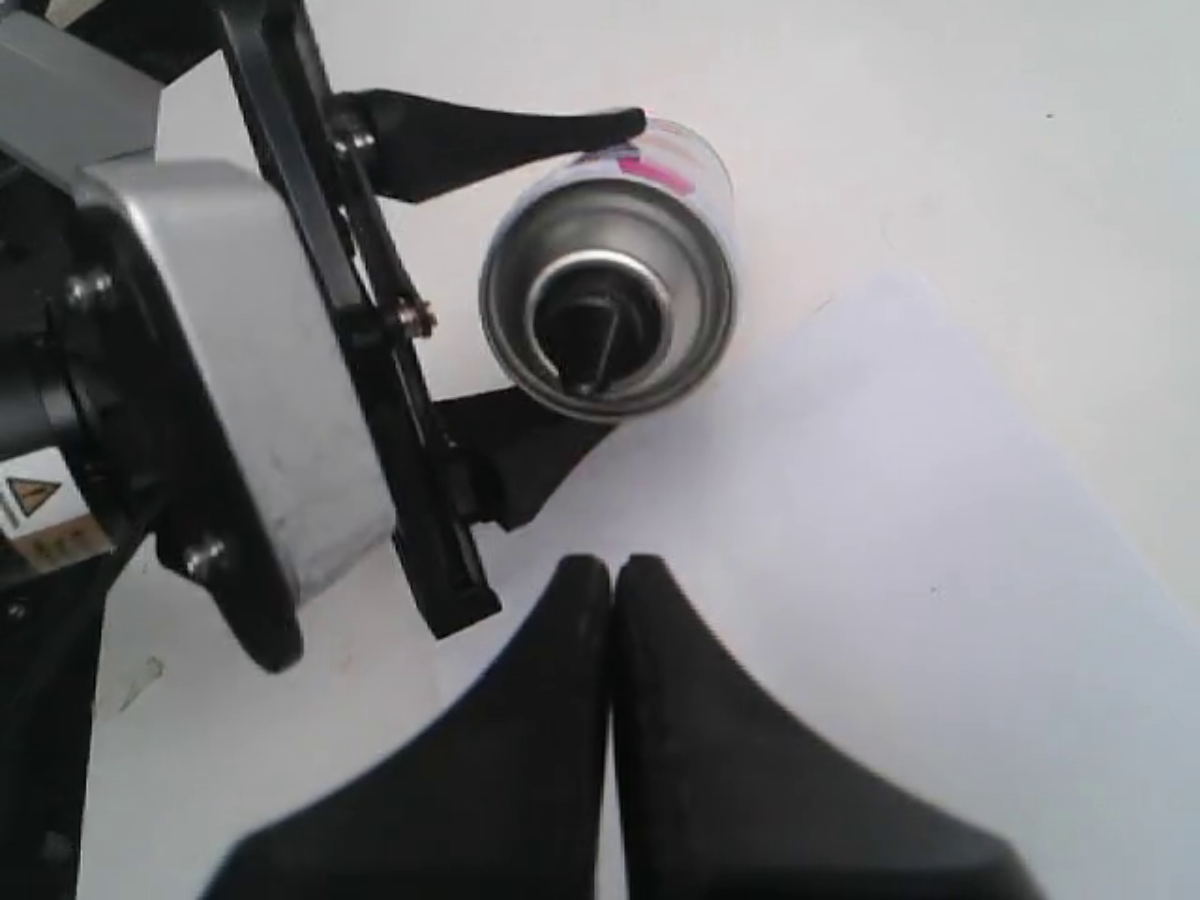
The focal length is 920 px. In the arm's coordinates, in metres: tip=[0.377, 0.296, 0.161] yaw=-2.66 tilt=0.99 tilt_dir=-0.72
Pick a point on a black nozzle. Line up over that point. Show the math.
Black nozzle: pixel (597, 332)
Spot straight below the gripper: (906, 836)
Offset right in the image ≈ -0.024 m
Offset up in the image ≈ 0.088 m
Image right, in the arm's axes = (cos(yaw), sin(yaw)) = (cos(-2.66), sin(-2.66)) = (-0.886, -0.463)
Image up, in the arm's axes = (-sin(yaw), cos(yaw)) = (0.463, -0.886)
Move = offset right · image right + offset up · image up = -0.024 · (-0.886, -0.463) + 0.088 · (0.463, -0.886) = (0.062, -0.067) m
Goal = tip + move = (0.377, 0.296) + (0.062, -0.067) = (0.439, 0.229) m
Length of the move = √(0.062² + (-0.067)²) = 0.091 m
Lined up before moving (within 0.02 m)? 0.091 ≥ 0.02, so no
